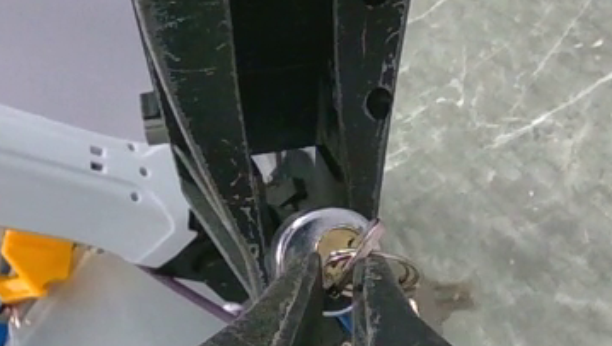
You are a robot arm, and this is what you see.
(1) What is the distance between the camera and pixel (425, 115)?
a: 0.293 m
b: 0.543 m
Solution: b: 0.543 m
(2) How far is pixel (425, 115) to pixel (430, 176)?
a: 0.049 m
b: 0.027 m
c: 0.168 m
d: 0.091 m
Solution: a: 0.049 m
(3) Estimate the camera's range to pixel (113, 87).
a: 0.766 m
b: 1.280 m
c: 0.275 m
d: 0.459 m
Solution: a: 0.766 m
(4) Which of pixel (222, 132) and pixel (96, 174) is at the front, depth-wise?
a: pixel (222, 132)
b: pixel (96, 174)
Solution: a: pixel (222, 132)
